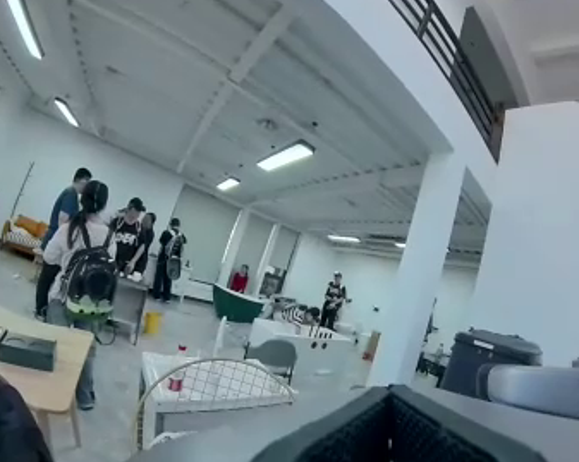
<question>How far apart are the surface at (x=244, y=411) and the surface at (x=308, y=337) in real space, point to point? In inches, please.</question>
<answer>91.9</answer>
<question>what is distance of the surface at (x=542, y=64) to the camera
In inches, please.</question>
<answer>93.5</answer>
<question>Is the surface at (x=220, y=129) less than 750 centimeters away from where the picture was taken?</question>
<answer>Yes</answer>
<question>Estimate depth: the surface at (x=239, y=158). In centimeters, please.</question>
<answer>401.1</answer>
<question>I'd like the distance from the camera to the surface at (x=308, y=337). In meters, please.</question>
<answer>3.253</answer>
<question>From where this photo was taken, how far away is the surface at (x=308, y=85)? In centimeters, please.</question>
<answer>200.1</answer>
